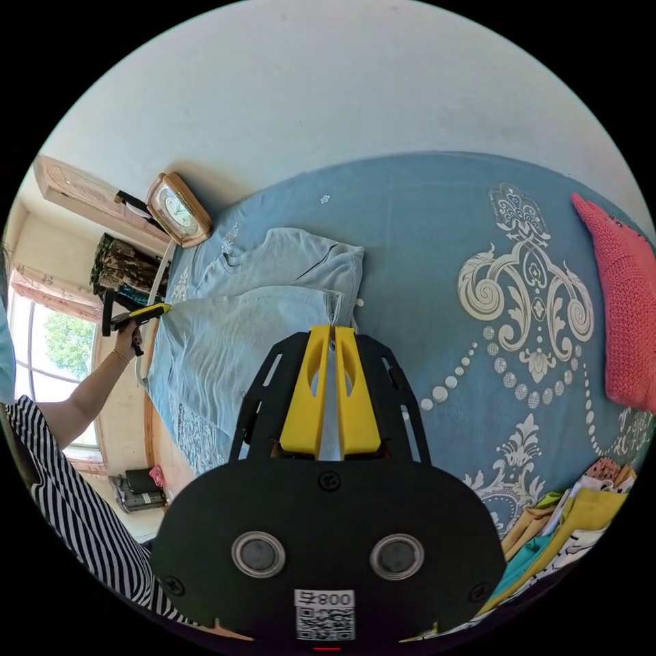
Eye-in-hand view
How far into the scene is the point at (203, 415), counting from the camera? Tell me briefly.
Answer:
Maybe 450 millimetres.
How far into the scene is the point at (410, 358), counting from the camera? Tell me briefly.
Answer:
Maybe 280 millimetres.
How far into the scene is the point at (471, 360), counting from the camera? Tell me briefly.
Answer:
Maybe 235 millimetres.
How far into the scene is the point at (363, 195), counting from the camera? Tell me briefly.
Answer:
Maybe 369 millimetres.
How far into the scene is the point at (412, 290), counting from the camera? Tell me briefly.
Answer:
Maybe 296 millimetres.
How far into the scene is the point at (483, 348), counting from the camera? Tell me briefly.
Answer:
Maybe 229 millimetres.
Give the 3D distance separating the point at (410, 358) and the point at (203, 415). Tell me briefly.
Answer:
Somewhere around 551 millimetres.
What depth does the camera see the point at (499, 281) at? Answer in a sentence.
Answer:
It's 227 millimetres away.
